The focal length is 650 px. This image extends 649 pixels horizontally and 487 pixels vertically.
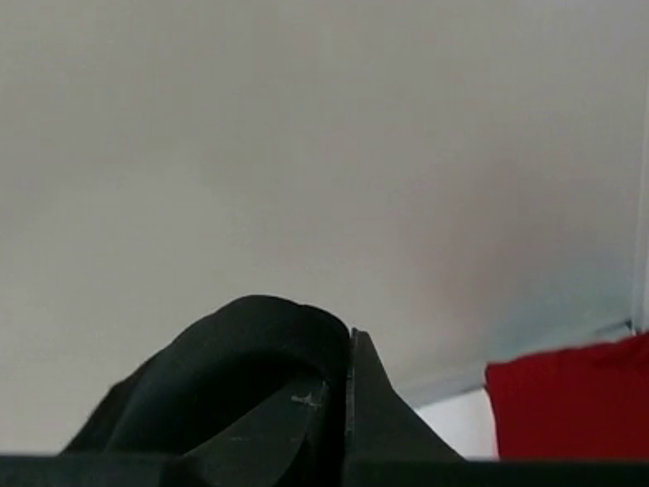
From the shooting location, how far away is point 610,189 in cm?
63.5

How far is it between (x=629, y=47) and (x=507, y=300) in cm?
28.5

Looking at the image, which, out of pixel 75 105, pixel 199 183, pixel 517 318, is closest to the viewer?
pixel 75 105

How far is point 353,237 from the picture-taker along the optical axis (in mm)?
615

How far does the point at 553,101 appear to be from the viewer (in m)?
0.566

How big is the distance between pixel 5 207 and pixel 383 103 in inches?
12.50

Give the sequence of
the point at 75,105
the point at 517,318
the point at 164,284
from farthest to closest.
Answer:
1. the point at 517,318
2. the point at 164,284
3. the point at 75,105

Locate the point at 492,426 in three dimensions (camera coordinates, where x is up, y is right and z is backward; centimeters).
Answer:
(-19.6, 18.0, -67.8)

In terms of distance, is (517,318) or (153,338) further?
(517,318)

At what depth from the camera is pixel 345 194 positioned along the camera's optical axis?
58.7 cm

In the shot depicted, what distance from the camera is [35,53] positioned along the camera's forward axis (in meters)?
0.478

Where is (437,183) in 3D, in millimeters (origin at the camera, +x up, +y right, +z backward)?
(55, 105, -596)

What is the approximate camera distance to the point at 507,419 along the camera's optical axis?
1.988ft

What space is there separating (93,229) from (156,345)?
5.68 inches

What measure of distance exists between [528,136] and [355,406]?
0.532m

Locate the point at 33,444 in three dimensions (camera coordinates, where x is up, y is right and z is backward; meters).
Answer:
(-0.214, -0.308, -0.704)

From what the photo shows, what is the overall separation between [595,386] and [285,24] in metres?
0.419

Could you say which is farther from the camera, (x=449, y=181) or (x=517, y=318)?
(x=517, y=318)

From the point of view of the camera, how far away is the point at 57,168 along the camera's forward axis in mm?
529

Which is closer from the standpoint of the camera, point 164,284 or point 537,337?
point 164,284

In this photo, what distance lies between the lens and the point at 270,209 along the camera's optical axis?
1.913ft

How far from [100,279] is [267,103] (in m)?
0.223

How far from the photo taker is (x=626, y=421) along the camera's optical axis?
1.801 feet
